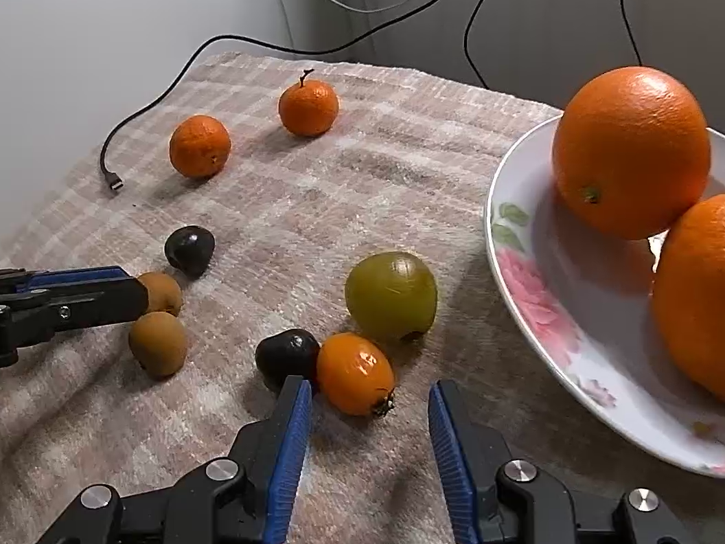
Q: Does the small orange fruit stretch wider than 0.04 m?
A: No.
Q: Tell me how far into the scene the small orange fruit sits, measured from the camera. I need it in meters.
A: 0.131 m.
